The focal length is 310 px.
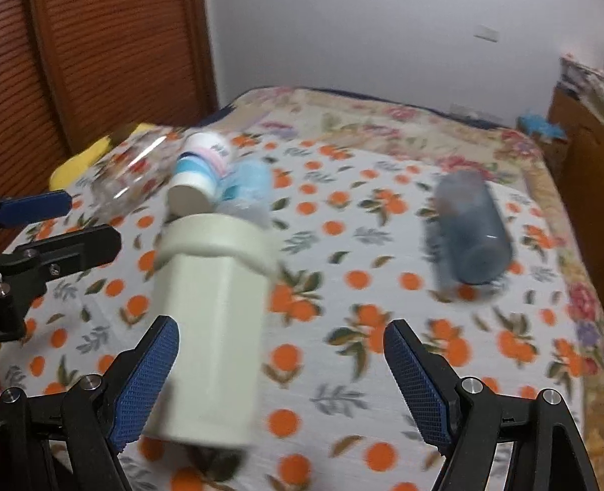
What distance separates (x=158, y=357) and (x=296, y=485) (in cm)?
13.5

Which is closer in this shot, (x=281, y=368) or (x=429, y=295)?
(x=281, y=368)

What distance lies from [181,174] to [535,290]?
1.254 feet

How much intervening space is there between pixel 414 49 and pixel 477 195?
6.345 ft

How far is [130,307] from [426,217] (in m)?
0.31

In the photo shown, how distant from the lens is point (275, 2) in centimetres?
162.3

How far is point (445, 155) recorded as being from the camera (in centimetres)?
96.6

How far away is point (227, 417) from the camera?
131 mm

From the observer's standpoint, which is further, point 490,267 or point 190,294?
point 490,267

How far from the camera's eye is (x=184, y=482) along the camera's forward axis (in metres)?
0.14

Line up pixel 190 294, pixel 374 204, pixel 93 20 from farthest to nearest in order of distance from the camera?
pixel 93 20, pixel 374 204, pixel 190 294

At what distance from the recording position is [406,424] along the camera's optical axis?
177 millimetres

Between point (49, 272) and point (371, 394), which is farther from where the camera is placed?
point (371, 394)

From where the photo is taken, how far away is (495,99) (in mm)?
1651

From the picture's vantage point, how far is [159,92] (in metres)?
0.97

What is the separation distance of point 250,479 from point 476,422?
158 millimetres

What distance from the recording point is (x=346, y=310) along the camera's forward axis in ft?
0.80

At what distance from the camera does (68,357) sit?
196 mm

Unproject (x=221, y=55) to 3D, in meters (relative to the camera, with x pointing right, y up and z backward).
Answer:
(-0.606, 1.482, -2.012)

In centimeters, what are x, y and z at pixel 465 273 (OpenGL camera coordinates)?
(14.4, -2.5, -24.3)

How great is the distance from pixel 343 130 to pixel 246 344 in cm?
103.6

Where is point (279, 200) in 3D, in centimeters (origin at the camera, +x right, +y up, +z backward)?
(-2.5, 4.9, -34.0)

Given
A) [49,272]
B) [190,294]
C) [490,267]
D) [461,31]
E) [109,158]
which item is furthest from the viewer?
[461,31]
